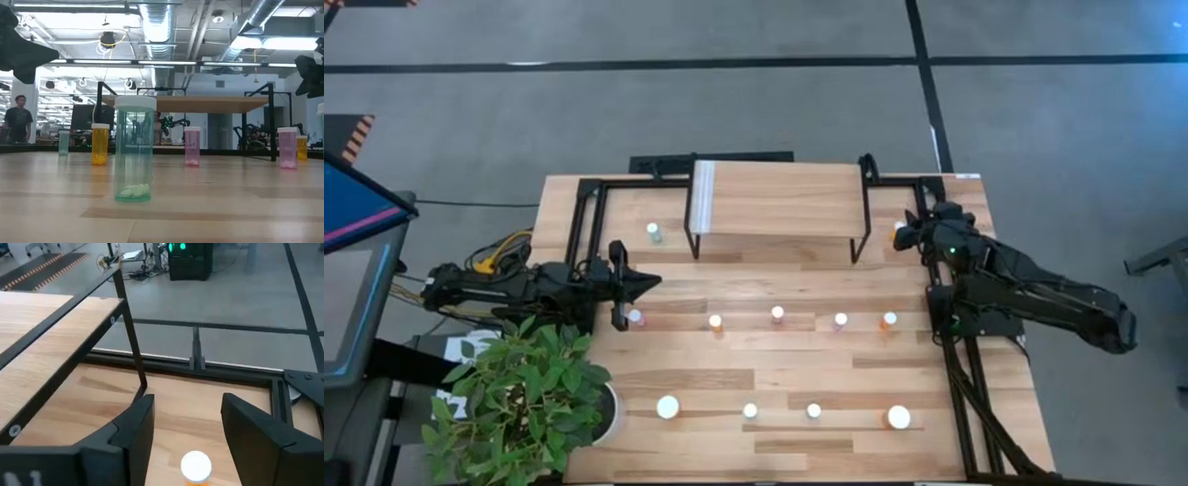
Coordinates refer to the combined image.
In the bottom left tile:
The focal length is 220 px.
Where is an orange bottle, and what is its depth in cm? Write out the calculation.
Pixel: (195, 468)
Edge pixels: (180, 468), (211, 468)
Apparent size = 211 - 180 = 31 px
Physical size ≈ 2.7 cm
Depth = focal length · physical size / apparent size = 220 · 2.7 / 31 = 19.2 cm
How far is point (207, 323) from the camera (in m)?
1.942
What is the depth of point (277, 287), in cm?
227.4
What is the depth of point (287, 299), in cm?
208.2
